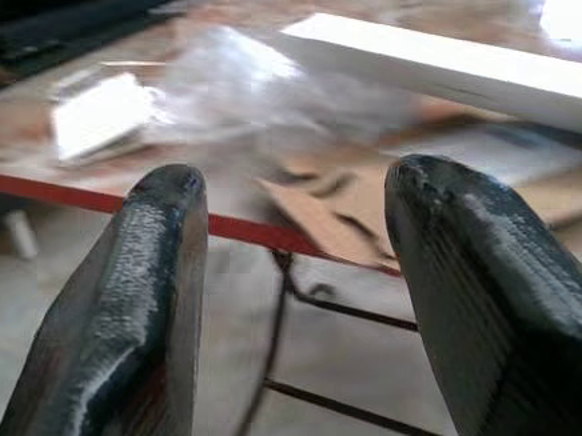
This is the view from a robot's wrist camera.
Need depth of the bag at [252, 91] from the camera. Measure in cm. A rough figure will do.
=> The camera is 37 centimeters from the bag at [252, 91].
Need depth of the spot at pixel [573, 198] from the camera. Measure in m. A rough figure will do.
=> The camera is 0.28 meters from the spot at pixel [573, 198].
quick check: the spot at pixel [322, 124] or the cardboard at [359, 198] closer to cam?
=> I'd say the cardboard at [359, 198].
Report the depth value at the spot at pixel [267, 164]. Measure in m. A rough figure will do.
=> Looks like 0.35 meters.
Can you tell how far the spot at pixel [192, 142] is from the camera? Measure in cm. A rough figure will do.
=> Looks like 39 centimeters.
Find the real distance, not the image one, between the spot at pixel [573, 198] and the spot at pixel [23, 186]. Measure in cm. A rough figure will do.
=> 35 centimeters or so.
